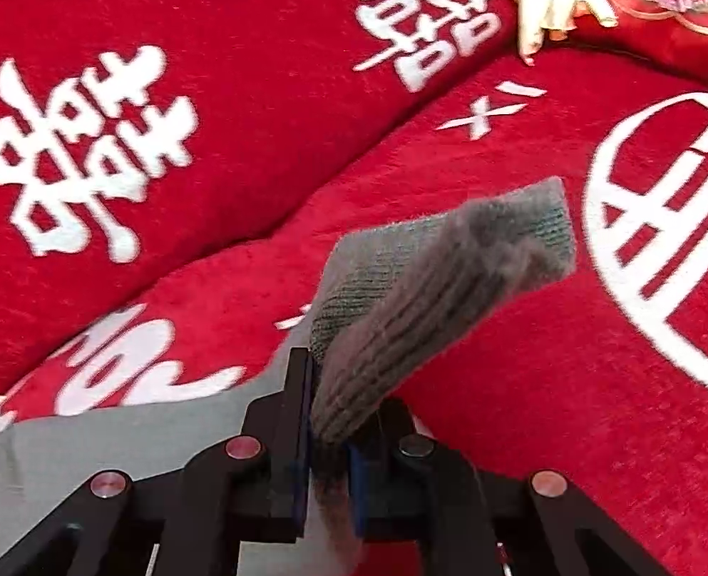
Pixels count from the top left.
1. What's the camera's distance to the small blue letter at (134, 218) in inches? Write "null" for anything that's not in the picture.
null
2. Report the depth value at the red sofa cover at (120, 0). I need it in inches. Write "null" for anything that's not in the picture.
10.9
